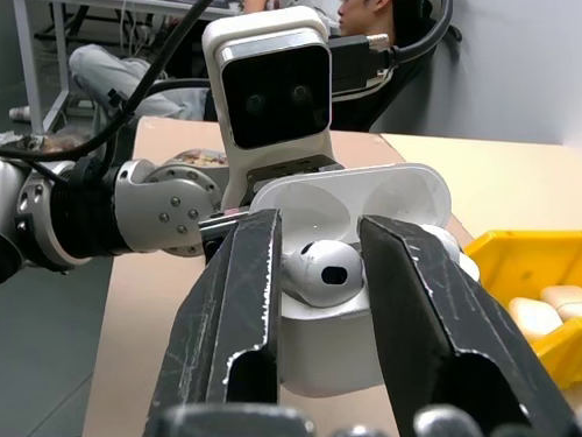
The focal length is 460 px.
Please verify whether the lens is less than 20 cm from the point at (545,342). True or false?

False.

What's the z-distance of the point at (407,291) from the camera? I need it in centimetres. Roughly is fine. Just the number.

7

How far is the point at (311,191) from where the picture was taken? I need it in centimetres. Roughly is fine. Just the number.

12

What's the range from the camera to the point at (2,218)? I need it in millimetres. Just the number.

255

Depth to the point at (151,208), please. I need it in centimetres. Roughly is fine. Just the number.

26

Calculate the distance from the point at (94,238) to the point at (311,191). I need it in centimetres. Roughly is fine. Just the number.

19

